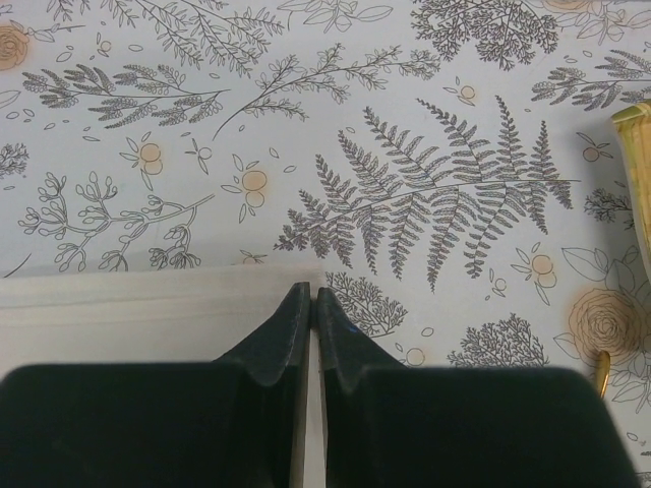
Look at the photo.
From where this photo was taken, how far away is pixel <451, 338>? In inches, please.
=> 7.8
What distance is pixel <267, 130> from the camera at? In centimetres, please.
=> 21.3
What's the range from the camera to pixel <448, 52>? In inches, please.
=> 8.6
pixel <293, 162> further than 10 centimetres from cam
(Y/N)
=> Y
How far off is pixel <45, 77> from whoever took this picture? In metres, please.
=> 0.216
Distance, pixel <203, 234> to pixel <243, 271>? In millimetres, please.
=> 29
